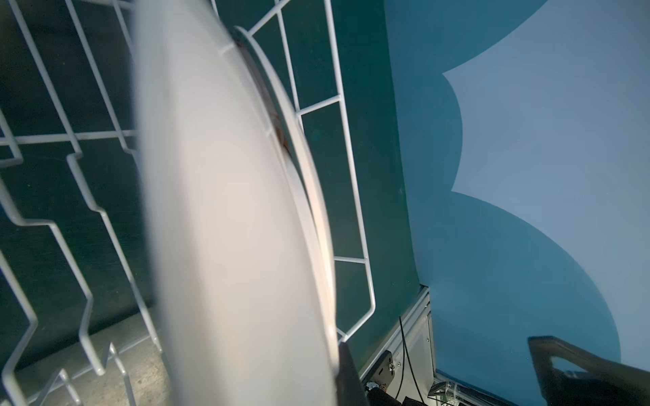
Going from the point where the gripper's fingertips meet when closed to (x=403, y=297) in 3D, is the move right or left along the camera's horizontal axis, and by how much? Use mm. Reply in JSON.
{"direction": "right", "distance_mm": 198}

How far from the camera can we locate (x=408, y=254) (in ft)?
1.761

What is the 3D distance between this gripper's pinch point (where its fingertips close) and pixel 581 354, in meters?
0.170

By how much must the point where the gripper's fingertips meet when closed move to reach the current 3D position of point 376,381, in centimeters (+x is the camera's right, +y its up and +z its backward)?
(11.3, -23.7, -35.9)

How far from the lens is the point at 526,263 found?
0.453 m

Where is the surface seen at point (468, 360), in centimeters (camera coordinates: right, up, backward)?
(40.9, -34.3, -62.3)

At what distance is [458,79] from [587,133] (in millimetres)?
204

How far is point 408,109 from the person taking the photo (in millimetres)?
487

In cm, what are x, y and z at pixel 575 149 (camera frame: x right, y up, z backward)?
(39.7, 11.4, -35.4)

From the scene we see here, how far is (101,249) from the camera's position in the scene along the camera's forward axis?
0.579 ft

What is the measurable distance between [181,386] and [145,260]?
0.163 meters

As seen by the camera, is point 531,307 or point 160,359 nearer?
point 160,359

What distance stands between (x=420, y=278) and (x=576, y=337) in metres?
0.296

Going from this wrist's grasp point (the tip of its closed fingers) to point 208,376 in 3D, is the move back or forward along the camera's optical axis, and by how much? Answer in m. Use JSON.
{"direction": "back", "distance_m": 0.045}

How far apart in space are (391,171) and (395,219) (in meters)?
0.095

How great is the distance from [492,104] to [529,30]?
0.309 feet

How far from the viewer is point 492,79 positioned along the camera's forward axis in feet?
1.268

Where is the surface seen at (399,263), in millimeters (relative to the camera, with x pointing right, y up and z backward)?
(179, -78, -513)

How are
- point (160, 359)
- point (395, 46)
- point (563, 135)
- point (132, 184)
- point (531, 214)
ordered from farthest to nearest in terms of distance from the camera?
1. point (395, 46)
2. point (531, 214)
3. point (563, 135)
4. point (160, 359)
5. point (132, 184)

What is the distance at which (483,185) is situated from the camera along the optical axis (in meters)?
0.455

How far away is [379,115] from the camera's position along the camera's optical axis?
42.3 centimetres

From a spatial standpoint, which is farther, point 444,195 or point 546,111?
point 444,195

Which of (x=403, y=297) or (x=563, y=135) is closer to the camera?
(x=563, y=135)

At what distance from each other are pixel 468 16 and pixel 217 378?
0.553 metres

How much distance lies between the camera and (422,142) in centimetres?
49.4

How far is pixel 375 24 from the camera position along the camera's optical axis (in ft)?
1.309

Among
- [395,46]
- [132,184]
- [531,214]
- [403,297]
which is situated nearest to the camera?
[132,184]
